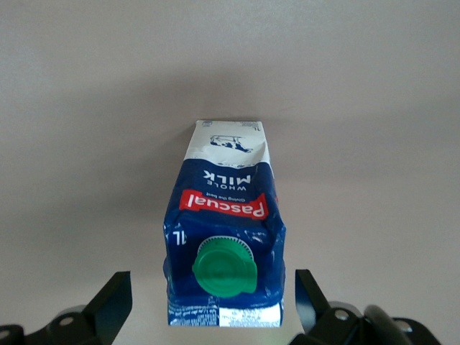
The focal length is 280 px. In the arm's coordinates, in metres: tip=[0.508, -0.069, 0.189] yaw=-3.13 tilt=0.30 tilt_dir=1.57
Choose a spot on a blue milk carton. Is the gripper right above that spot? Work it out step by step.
Blue milk carton: pixel (226, 229)
Spot straight below the gripper: (213, 274)
Offset right in the picture ≈ 0.008 m
Offset up in the picture ≈ 0.029 m
Picture right, in the arm's axes = (cos(yaw), sin(yaw)) = (cos(-3.13), sin(-3.13)) = (-1.000, -0.012)
Picture up, in the arm's axes = (-sin(yaw), cos(yaw)) = (0.012, -1.000)
Move = offset right · picture right + offset up · picture up = 0.008 · (-1.000, -0.012) + 0.029 · (0.012, -1.000) = (-0.008, -0.029) m
Target = tip + move = (0.508, -0.069) + (-0.008, -0.029) = (0.500, -0.098) m
Distance to move = √((-0.008)² + (-0.029)²) = 0.030 m
Lined up (within 0.02 m)? 0.030 ≥ 0.02, so no
